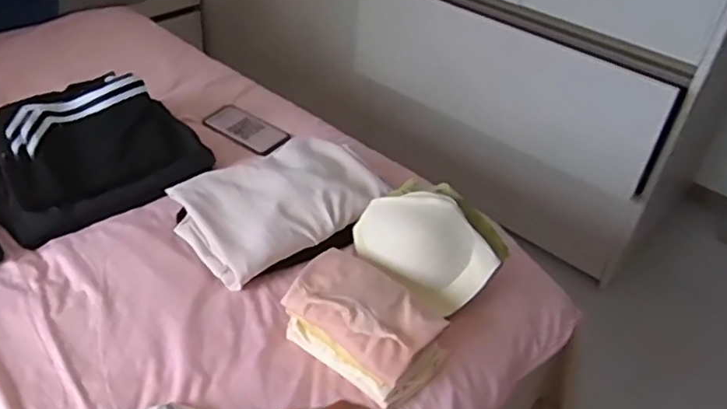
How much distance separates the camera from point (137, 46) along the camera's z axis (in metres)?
1.282

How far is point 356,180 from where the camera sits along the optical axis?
3.126 feet

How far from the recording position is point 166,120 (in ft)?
3.292

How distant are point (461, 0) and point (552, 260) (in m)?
0.696

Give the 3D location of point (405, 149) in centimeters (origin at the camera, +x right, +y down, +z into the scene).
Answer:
(11.8, -15.4, 175.6)

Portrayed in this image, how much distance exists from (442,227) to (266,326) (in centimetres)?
26.6

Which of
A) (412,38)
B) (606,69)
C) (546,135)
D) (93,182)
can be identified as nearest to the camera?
(93,182)

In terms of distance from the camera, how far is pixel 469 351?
799mm

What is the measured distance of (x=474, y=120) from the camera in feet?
5.025

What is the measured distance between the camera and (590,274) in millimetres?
1588

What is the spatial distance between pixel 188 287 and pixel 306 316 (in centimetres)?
18.2

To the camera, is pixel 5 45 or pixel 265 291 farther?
pixel 5 45

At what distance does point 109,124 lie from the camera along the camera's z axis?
0.958 meters

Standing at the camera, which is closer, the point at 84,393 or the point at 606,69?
the point at 84,393

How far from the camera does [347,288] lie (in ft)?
2.568

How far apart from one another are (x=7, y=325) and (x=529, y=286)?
2.293ft

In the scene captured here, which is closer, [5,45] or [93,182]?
[93,182]

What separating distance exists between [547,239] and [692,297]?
1.546ft

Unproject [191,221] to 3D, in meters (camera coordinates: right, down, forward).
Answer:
(-0.247, 0.025, 0.889)

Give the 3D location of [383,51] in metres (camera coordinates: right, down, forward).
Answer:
(0.052, -0.407, 1.663)

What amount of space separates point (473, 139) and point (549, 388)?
2.197ft

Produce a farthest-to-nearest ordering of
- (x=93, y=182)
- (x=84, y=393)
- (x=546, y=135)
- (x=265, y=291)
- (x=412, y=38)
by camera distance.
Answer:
(x=412, y=38)
(x=546, y=135)
(x=93, y=182)
(x=265, y=291)
(x=84, y=393)

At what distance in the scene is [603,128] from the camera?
52.73 inches
